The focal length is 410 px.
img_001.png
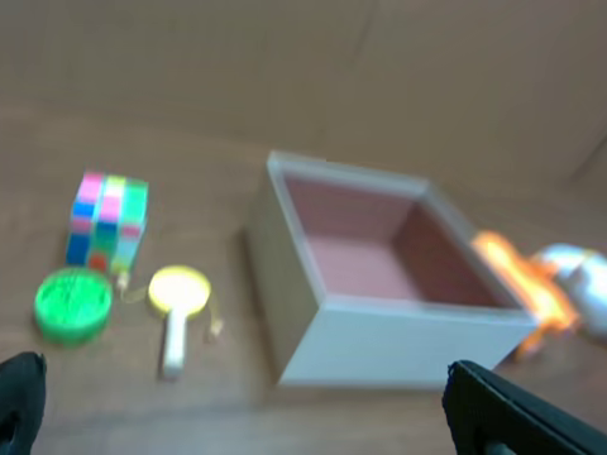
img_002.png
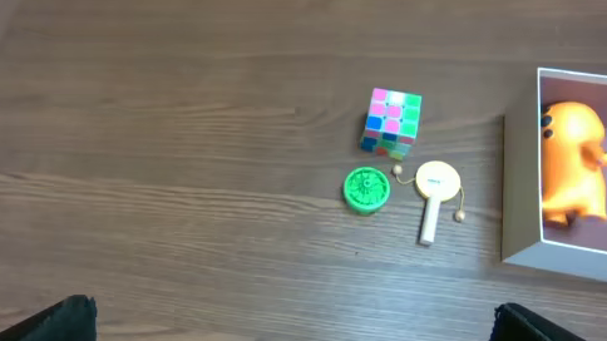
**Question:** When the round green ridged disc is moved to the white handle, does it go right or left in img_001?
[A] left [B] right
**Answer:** B

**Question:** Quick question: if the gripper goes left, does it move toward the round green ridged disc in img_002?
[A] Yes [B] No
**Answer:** B

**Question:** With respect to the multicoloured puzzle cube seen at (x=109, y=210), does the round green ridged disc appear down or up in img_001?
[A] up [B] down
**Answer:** B

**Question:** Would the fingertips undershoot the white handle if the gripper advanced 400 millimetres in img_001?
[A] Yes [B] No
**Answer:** B

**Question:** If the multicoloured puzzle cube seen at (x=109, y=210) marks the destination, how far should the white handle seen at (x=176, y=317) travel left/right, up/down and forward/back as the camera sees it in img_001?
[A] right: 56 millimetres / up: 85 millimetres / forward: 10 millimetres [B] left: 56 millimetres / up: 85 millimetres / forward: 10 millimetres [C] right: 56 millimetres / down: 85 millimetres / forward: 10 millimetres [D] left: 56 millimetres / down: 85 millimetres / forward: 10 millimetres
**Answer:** B

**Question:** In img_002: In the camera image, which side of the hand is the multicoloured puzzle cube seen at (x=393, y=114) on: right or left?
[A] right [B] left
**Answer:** A

